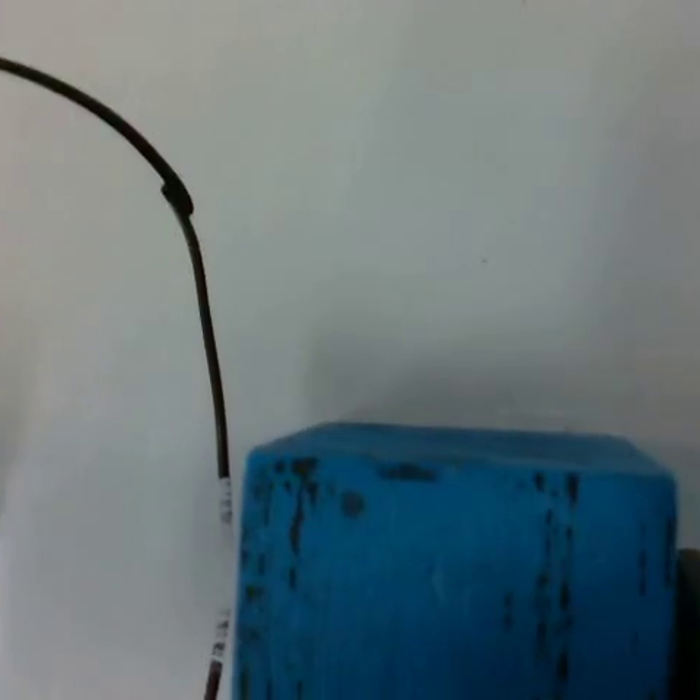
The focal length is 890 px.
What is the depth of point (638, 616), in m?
0.099
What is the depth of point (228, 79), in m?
0.165
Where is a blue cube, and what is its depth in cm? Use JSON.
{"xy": [423, 562], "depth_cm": 10.2}
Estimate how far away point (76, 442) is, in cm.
16.7
